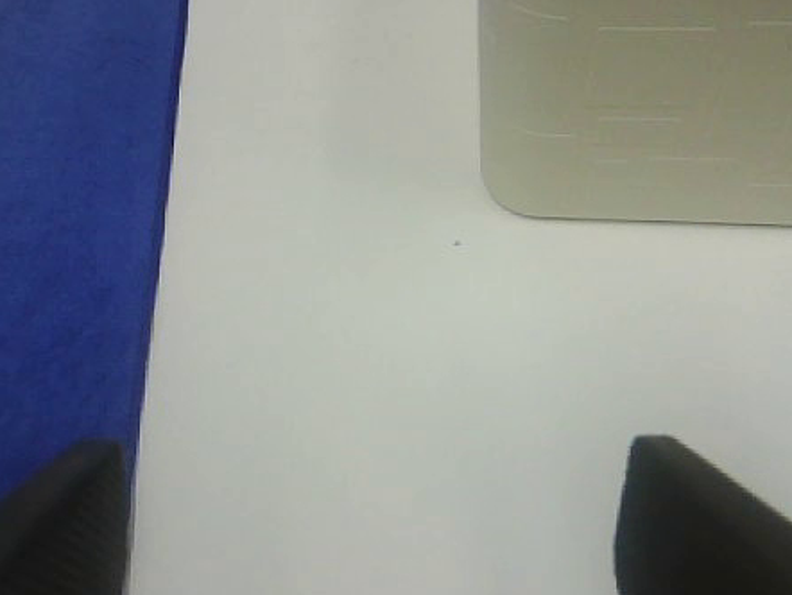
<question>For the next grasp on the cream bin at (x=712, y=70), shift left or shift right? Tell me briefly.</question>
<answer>Right, no doubt.</answer>
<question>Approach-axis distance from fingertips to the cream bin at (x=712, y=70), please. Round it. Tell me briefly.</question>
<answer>Close to 0.28 meters.</answer>
